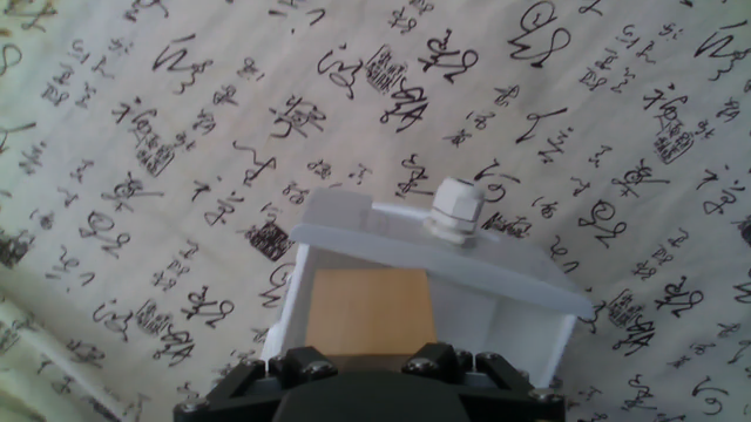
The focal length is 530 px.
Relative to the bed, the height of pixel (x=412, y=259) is 0.176 metres.
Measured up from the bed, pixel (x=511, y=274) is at 0.173 metres.
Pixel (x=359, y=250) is 0.179 metres above the bed.
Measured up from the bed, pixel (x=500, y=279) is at 0.175 metres.
